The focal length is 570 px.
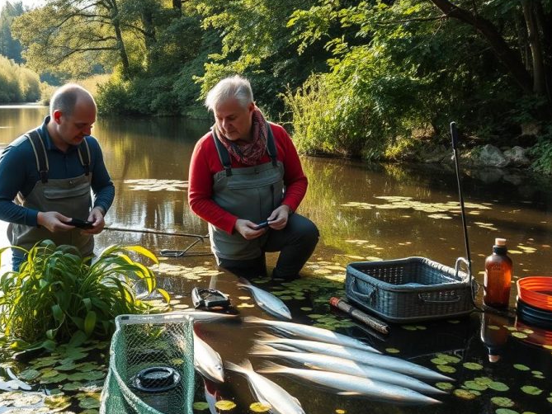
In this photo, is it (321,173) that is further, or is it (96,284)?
(321,173)

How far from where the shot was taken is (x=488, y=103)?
12.5 meters

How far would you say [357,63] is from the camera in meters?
12.2

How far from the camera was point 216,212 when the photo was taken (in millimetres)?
4036

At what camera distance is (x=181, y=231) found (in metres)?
6.25

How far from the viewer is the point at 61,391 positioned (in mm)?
2666

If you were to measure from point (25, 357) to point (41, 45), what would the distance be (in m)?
35.0

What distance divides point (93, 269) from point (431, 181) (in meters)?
7.48

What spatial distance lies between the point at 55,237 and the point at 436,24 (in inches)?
405

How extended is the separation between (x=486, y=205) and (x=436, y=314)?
4366mm

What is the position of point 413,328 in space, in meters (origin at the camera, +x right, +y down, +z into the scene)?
(0.82, 0.73, 3.50)

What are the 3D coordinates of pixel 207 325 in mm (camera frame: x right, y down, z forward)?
(-425, 731, 3502)

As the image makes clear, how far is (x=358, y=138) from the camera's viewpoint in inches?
493

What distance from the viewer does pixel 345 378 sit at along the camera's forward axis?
9.29 ft

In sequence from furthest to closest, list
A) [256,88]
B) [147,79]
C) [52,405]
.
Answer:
1. [147,79]
2. [256,88]
3. [52,405]

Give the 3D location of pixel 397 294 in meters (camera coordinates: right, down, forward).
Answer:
(0.71, 0.52, 3.44)

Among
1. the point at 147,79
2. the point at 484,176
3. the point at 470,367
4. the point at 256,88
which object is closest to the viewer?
the point at 470,367

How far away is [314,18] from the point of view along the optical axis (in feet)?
39.2

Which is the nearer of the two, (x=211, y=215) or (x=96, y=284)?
(x=96, y=284)

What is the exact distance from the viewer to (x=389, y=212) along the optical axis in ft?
23.4

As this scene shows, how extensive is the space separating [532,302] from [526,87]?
372 inches

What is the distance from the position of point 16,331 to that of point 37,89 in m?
73.6
